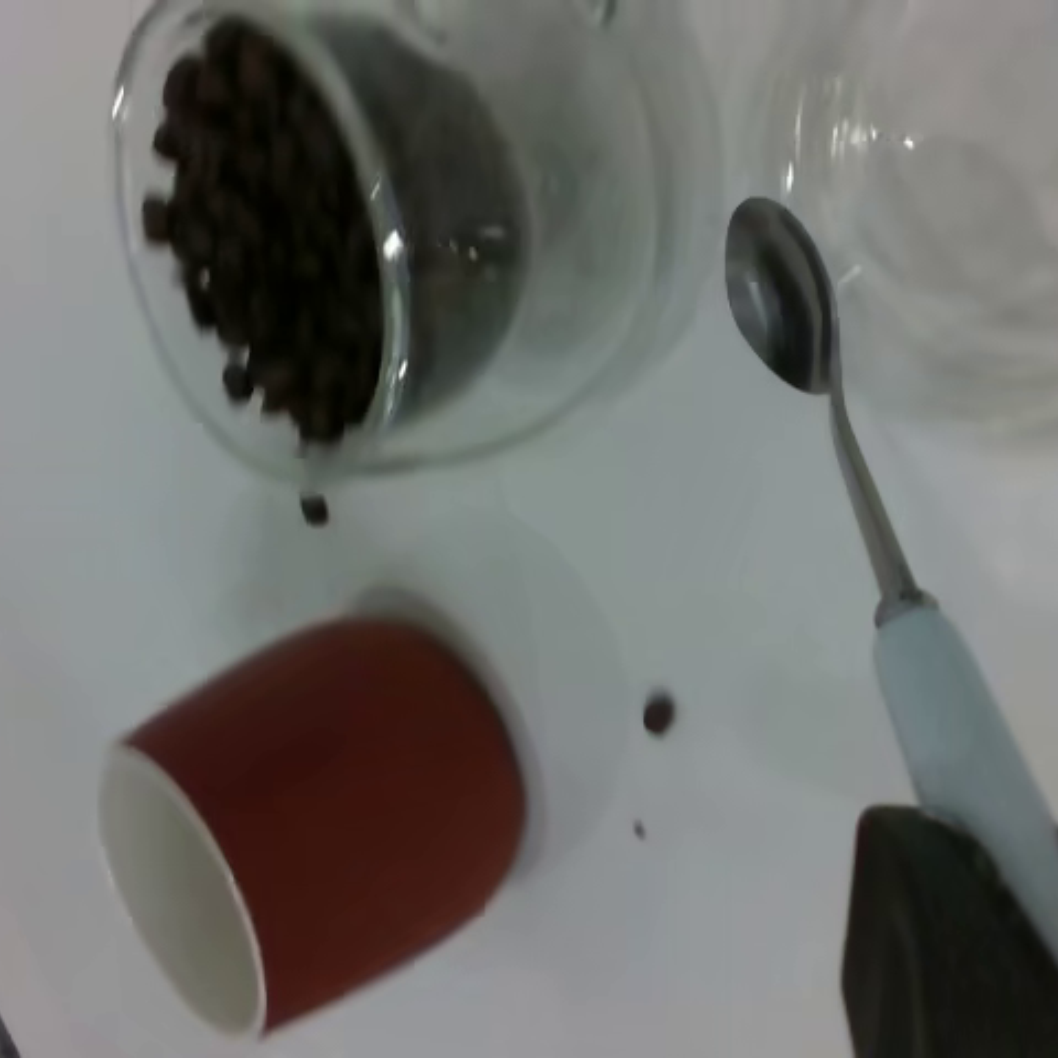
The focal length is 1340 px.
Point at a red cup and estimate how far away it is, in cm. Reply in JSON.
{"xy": [305, 821], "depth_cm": 31.2}
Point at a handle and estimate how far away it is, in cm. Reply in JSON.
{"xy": [973, 776], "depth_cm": 12.5}
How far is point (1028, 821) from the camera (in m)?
0.121
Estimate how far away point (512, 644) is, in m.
0.351
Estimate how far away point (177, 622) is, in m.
0.496
